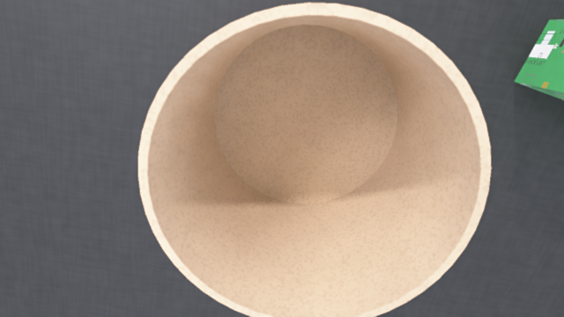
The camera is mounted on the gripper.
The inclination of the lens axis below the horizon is 70°.
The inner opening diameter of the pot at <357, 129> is 16 cm.
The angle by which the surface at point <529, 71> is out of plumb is 0°.
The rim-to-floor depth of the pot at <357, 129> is 14 cm.
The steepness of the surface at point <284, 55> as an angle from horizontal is 0°.
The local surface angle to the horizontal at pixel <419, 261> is 90°.
